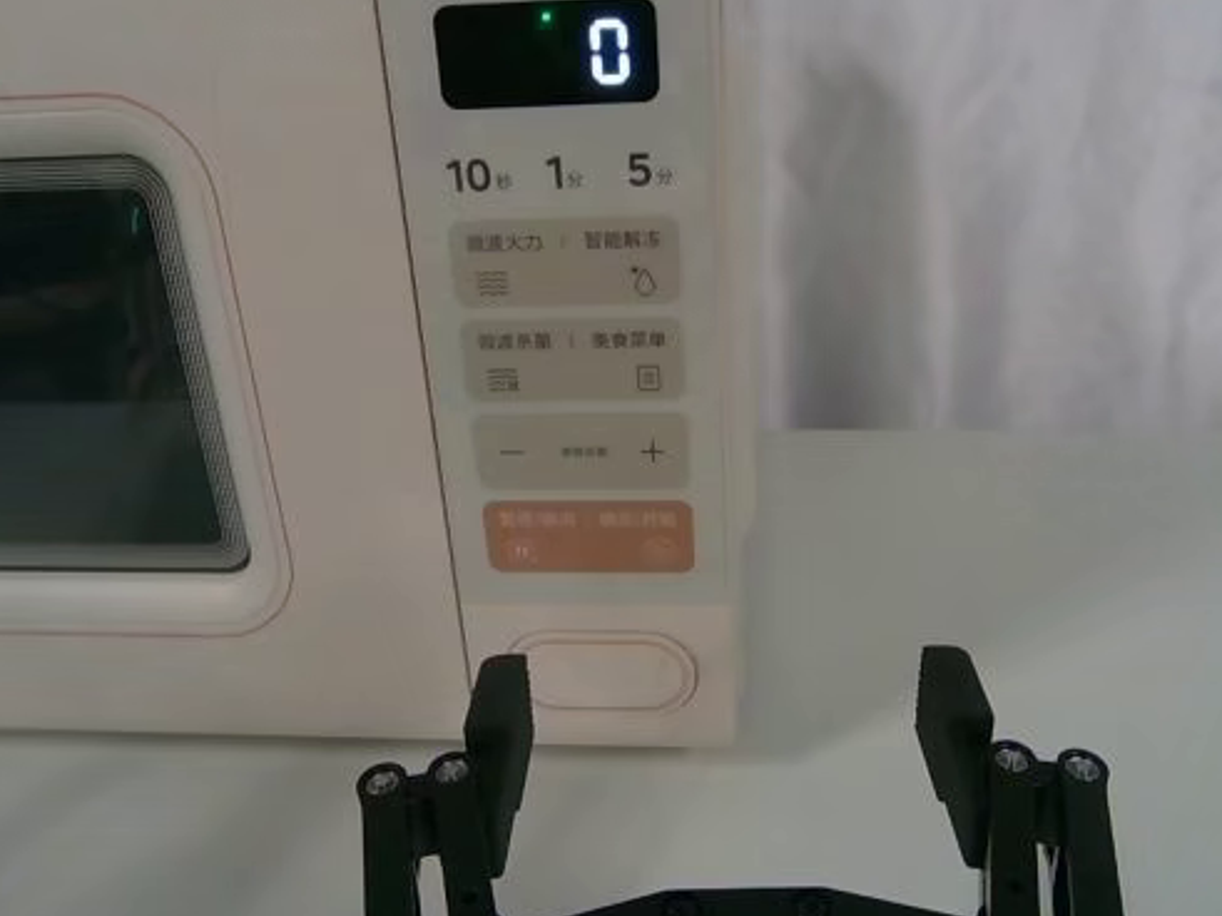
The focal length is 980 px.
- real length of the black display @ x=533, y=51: 0.051 meters
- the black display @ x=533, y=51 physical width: 0.024 meters
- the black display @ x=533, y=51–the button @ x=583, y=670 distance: 0.177 meters
